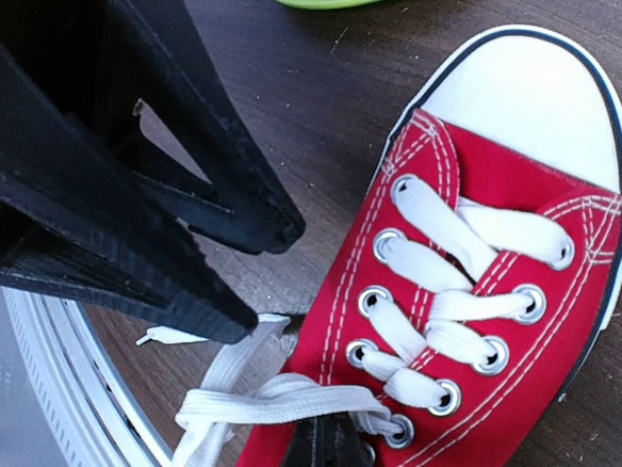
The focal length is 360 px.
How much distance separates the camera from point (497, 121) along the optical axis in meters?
0.088

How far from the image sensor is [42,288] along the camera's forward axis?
0.218ft

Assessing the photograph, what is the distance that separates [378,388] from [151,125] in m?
0.231

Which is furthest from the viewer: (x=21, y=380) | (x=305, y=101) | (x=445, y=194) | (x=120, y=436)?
(x=21, y=380)

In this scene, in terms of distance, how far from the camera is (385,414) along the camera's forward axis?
8.5 cm

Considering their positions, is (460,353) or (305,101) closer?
(460,353)

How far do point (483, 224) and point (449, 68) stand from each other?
0.052 m

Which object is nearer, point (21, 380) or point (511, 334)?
point (511, 334)

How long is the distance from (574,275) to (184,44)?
10.8cm

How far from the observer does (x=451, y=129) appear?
0.310 ft

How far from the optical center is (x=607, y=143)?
0.076 meters

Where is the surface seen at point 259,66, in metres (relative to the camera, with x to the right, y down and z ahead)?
(-0.031, -0.097, 0.194)

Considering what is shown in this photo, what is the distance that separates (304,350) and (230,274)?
0.272 feet

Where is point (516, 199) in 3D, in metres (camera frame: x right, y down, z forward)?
(0.056, -0.009, 0.087)

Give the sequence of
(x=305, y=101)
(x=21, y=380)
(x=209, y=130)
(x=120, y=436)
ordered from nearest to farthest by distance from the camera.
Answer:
(x=209, y=130) < (x=305, y=101) < (x=120, y=436) < (x=21, y=380)

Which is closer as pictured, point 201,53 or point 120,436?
point 201,53

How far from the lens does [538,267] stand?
78 mm

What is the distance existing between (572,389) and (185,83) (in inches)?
5.96

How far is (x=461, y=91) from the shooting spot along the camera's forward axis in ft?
0.311

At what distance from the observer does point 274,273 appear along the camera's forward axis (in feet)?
0.535

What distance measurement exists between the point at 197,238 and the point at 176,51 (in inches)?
5.33

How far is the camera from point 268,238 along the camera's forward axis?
88 mm

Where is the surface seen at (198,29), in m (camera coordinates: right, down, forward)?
(-0.086, -0.153, 0.234)
